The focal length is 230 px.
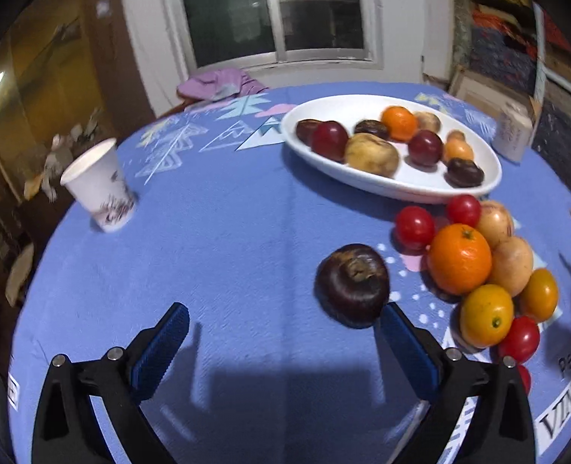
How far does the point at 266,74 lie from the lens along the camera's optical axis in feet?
3.559

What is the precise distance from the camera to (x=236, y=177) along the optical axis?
0.767ft

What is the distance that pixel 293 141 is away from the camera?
0.194 meters

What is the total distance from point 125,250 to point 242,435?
18.4 centimetres

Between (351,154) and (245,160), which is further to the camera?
(245,160)

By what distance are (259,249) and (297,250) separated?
0.028 meters

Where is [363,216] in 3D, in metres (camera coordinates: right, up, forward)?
(0.061, 0.012, 0.175)

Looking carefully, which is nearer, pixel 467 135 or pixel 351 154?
pixel 351 154

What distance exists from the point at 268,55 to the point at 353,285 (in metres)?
1.442

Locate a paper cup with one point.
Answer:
[98,186]

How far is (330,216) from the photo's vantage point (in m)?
0.178

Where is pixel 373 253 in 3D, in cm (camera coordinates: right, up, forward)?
(4.9, -1.2, 12.4)

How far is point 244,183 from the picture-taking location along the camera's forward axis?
22.4 centimetres

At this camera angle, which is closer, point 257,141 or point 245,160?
point 245,160

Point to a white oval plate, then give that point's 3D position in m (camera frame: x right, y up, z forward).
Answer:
[366, 182], at (0.057, 0.035, 0.155)

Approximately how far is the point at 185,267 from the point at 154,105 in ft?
4.562

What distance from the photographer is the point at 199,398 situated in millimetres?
96

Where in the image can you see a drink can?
(511, 133)

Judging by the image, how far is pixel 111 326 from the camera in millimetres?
127

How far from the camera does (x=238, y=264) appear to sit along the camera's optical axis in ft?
0.514

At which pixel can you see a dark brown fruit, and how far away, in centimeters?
[351, 285], 11.5 centimeters
